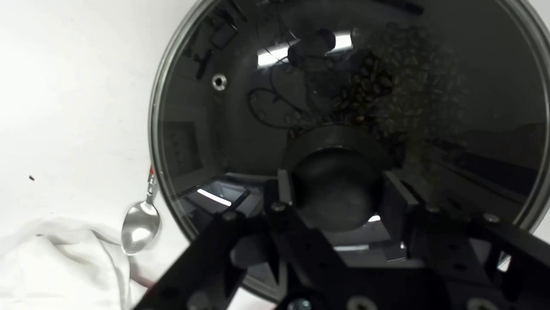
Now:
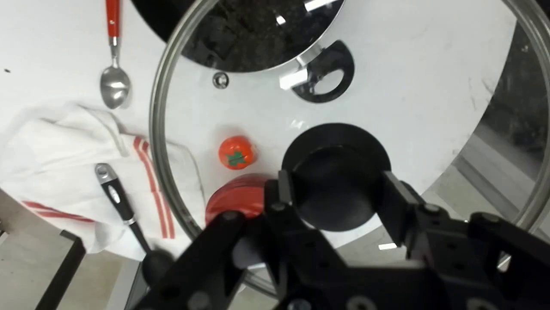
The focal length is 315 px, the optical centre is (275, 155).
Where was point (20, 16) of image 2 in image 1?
[61, 130]
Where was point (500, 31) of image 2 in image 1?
out of view
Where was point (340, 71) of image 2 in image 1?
hidden
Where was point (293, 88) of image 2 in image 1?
hidden
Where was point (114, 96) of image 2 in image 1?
[134, 239]
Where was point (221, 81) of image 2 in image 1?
hidden
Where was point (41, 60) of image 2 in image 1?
[69, 177]
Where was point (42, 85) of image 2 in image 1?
[62, 202]
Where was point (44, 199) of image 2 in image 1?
out of view
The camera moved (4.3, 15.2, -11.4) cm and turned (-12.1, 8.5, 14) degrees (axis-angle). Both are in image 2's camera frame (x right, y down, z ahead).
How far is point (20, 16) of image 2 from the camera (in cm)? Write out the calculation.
Match in image 1: (61, 130)
Lens distortion: small
Without the rotation = (61, 130) rotated by (12.1, -8.5, -14) degrees = (-30, 122)
Parallax in y = 122 - 16 = 106 px
Pixels from centre = 122 - 155 = -33 px
Depth = (focal length * move down - pixels from centre * move ahead) / parallax = (315 * 15.2 - (-33) * (-11.4)) / 106 = (4788 - 376.2) / 106 = 4411.8 / 106 = 41.6 cm
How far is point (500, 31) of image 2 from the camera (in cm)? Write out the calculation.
Match in image 1: out of view, so can't triangulate
Depth: about 47.6 cm
